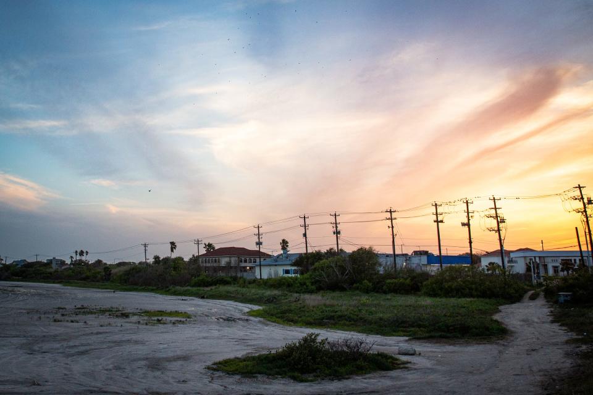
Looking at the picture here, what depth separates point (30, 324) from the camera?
76.0 feet

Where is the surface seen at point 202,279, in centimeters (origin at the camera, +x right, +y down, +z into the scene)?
(-1494, 1317, 6862)

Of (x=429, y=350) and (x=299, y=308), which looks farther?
(x=299, y=308)

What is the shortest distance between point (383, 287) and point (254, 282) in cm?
2166

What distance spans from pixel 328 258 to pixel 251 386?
158 feet

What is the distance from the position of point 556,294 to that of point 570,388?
28.5m

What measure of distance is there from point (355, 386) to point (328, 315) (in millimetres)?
17136

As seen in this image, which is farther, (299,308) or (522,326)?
(299,308)

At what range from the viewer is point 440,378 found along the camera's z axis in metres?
10.9

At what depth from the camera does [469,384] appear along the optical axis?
33.5 ft

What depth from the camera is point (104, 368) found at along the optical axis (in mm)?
12211

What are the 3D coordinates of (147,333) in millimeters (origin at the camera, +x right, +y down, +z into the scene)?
(-7017, 6407, 20219)

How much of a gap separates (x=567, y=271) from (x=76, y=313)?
47.0m

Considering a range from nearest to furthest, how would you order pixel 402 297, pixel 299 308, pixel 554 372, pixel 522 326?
pixel 554 372 → pixel 522 326 → pixel 299 308 → pixel 402 297

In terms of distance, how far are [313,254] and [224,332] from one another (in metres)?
42.0

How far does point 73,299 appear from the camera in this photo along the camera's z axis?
156 ft

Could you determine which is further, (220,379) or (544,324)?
(544,324)

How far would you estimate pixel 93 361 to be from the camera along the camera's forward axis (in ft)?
43.6

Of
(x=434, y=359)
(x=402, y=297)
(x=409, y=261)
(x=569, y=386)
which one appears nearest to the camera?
(x=569, y=386)

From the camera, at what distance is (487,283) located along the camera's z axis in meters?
37.5

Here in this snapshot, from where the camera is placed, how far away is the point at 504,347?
630 inches

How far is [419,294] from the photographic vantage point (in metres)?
41.6

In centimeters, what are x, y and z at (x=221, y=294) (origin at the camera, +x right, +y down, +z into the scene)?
(-915, 1186, 5241)
